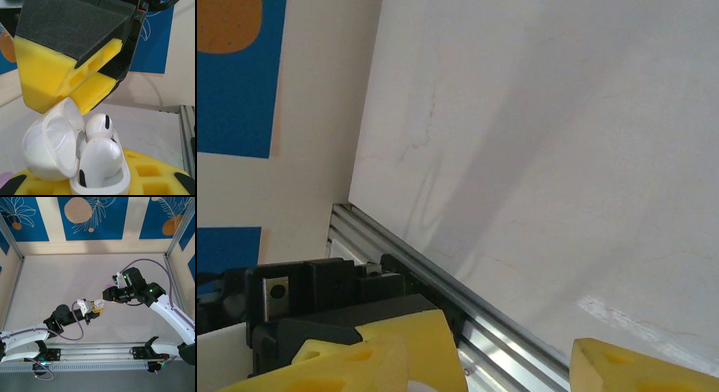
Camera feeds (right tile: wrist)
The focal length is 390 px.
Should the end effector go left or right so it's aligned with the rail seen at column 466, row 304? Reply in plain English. In this image, the rail seen at column 466, row 304 sits on the gripper's left.
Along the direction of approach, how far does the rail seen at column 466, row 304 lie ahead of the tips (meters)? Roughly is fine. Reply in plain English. The forward distance from the fingertips along the approach axis to the rail seen at column 466, row 304 is 0.32 m.
